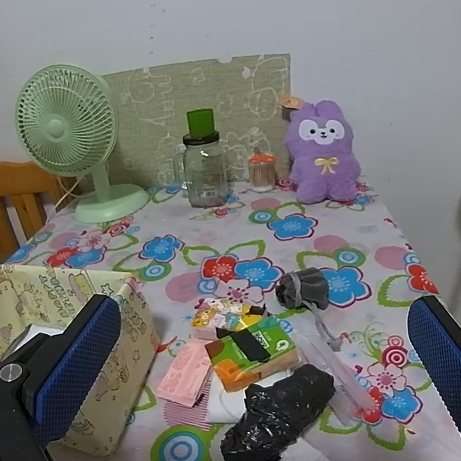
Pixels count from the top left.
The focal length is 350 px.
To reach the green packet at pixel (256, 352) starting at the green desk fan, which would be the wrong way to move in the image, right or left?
left
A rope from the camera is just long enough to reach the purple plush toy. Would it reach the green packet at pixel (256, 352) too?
yes
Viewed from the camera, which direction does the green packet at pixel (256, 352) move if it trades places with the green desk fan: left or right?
left
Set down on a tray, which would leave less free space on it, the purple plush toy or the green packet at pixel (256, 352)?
the purple plush toy
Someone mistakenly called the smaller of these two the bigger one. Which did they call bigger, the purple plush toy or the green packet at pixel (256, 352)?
the green packet
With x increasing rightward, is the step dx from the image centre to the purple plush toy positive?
yes
